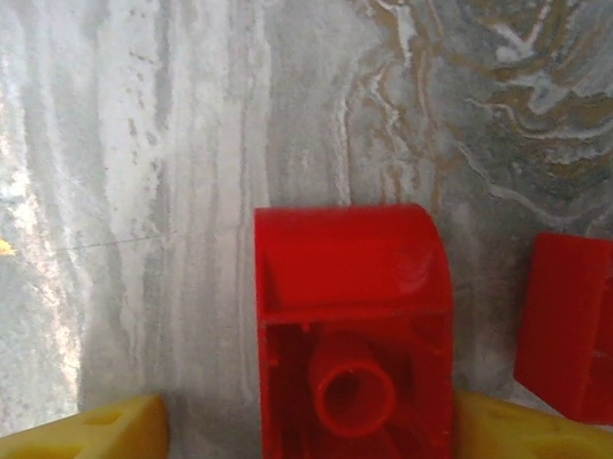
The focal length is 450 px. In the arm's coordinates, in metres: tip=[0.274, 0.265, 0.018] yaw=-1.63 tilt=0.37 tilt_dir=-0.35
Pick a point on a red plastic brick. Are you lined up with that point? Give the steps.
Red plastic brick: pixel (350, 349)
Spot straight below the gripper: (304, 415)
Offset right in the picture ≈ 0.006 m
Offset up in the picture ≈ 0.019 m
Picture right, in the arm's axes = (cos(yaw), sin(yaw)) = (cos(-1.63), sin(-1.63)) = (-0.059, -0.998)
Picture up, in the arm's axes = (-sin(yaw), cos(yaw)) = (0.998, -0.059)
Move = offset right · picture right + offset up · picture up = 0.006 · (-0.059, -0.998) + 0.019 · (0.998, -0.059) = (0.019, -0.007) m
Target = tip + move = (0.274, 0.265) + (0.019, -0.007) = (0.293, 0.258) m
Length of the move = √(0.019² + (-0.007)²) = 0.02025 m
Lined up (within 0.02 m)? 0.02025 ≥ 0.02, so no
